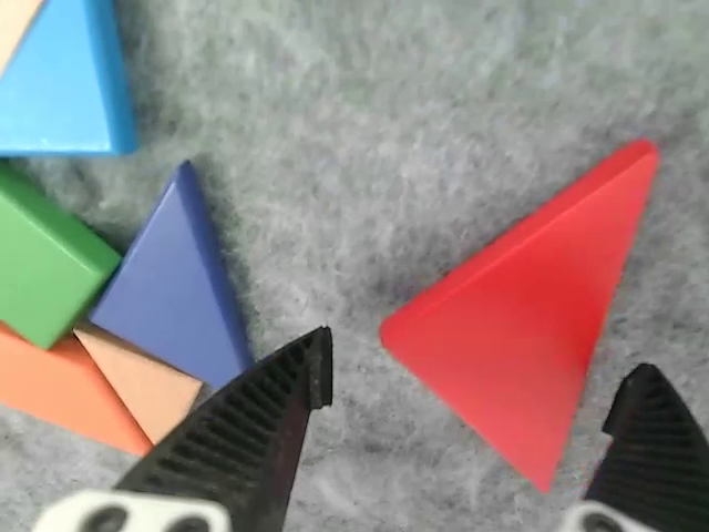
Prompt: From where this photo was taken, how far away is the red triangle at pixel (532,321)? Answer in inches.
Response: 4.4in.

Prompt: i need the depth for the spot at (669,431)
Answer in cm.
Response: 9.0cm.

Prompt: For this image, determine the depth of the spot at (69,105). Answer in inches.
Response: 3.7in.

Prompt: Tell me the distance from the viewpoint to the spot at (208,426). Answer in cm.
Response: 9.2cm.

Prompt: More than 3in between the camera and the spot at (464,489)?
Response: Yes.

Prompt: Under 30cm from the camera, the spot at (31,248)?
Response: Yes.

